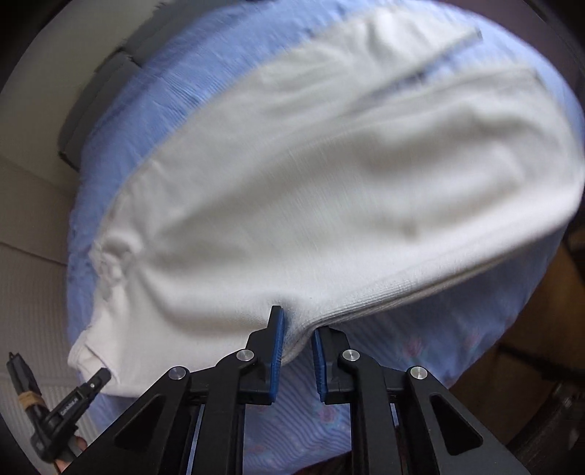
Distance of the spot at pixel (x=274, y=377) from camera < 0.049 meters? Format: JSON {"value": false}
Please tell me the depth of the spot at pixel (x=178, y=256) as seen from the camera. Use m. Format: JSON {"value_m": 0.235}
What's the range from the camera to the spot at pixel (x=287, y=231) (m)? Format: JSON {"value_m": 0.197}
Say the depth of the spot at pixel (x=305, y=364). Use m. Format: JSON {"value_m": 0.176}
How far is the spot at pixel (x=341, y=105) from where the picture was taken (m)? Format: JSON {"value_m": 0.213}
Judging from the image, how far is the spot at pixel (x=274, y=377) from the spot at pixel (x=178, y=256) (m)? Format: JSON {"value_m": 0.211}
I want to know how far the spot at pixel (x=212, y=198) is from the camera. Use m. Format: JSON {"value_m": 0.230}
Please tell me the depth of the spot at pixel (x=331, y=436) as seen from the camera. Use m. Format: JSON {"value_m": 0.163}
